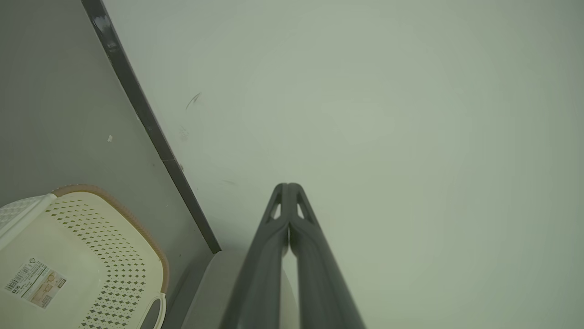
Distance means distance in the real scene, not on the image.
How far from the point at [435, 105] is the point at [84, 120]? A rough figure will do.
about 74 centimetres

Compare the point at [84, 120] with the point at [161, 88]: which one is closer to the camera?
the point at [84, 120]

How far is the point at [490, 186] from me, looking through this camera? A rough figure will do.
about 56 centimetres

